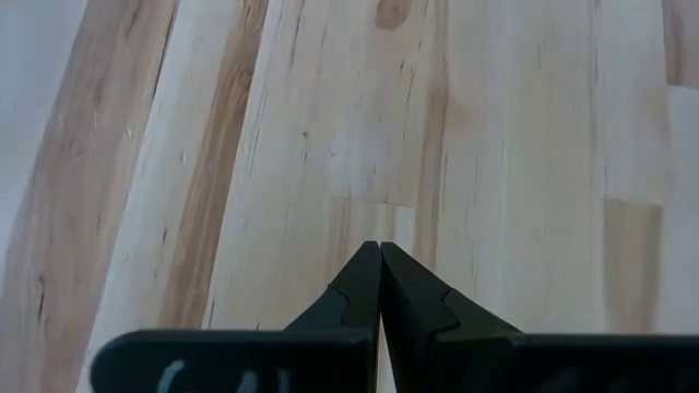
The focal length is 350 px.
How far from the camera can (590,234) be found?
0.173 m

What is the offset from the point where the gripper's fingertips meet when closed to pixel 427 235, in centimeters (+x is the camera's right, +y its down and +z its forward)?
(2.5, -0.3, 5.7)

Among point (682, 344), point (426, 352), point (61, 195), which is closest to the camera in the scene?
point (682, 344)

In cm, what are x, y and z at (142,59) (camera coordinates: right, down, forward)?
(-10.3, -6.9, 17.2)

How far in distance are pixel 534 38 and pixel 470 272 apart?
5.24 inches

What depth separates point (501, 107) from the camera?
183 mm

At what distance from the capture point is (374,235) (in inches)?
6.48

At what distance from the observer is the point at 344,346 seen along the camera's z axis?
3.4 centimetres

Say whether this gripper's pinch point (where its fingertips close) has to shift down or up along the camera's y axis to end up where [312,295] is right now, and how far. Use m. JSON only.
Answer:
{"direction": "down", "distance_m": 0.023}

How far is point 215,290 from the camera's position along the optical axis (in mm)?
154

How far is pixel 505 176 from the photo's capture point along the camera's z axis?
175 mm

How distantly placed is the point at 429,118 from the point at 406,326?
0.127m

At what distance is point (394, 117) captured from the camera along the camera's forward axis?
17.7 centimetres

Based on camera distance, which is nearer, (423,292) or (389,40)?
(423,292)

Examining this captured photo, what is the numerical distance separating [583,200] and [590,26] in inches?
3.99

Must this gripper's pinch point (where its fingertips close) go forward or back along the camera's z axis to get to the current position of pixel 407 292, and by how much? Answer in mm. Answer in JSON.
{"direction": "back", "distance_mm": 36}

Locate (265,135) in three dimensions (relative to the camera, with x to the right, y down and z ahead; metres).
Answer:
(-0.041, -0.031, 0.170)

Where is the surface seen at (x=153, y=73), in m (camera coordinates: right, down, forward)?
(-0.097, -0.062, 0.171)

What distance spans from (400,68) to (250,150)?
87mm

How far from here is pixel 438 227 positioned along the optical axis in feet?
0.550

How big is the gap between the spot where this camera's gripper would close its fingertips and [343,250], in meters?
0.055

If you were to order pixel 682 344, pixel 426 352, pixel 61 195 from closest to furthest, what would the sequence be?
pixel 682 344
pixel 426 352
pixel 61 195

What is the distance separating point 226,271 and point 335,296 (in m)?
0.102

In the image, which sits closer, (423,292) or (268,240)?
(423,292)

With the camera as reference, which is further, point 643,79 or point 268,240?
point 643,79

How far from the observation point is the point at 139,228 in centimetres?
15.7

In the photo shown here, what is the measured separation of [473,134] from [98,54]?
189mm
